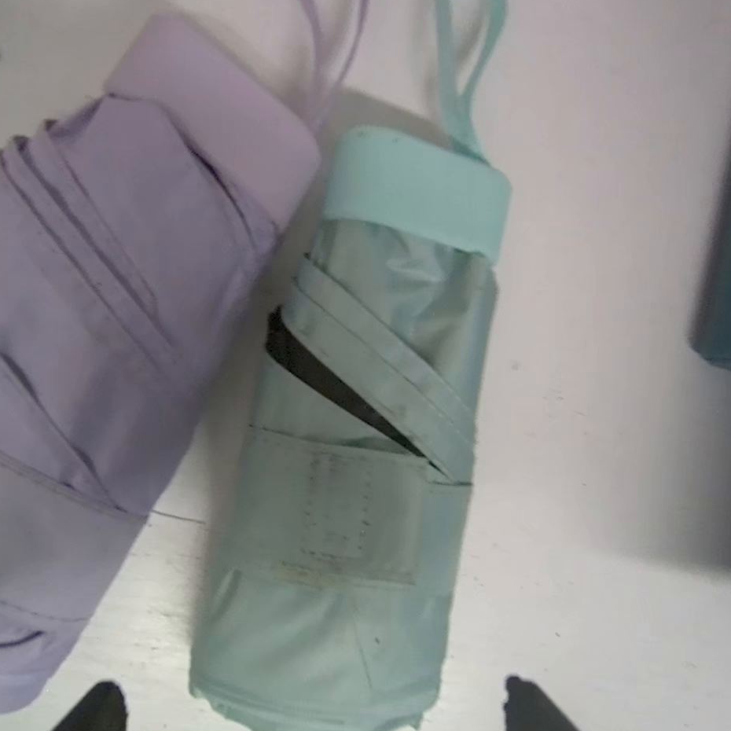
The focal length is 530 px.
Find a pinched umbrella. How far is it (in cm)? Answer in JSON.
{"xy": [337, 555], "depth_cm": 13.7}
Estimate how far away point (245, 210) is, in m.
0.136
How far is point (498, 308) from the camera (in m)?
0.184
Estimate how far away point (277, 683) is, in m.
0.137
